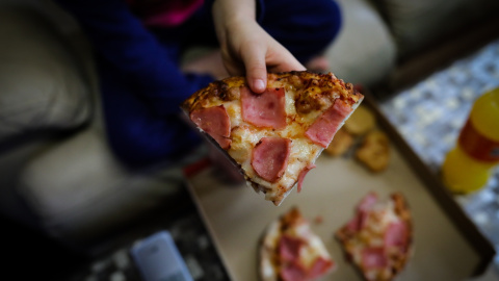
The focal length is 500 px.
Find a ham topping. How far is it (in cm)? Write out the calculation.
Location: (329, 123)
Edges: (313, 142), (345, 103)
Size in the image = sqrt((345 - 313)**2 + (142 - 103)**2) = 50 px
True size ~ 4.0 cm
Depth = focal length * true size / size in the image = 500 * 4.0 / 50 = 40.0 cm
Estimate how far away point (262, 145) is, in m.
0.39
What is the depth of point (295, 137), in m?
0.40
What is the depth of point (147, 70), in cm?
58.0
